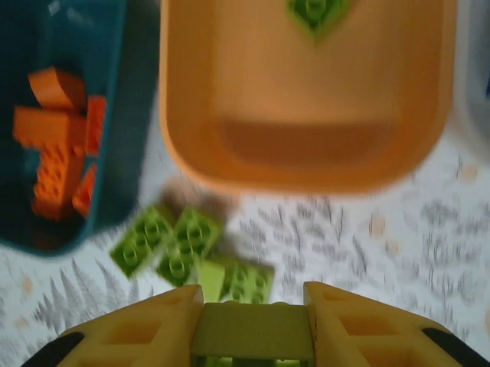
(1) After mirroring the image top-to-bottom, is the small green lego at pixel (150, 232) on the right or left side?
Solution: Left.
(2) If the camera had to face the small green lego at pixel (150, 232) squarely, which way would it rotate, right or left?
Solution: Left.
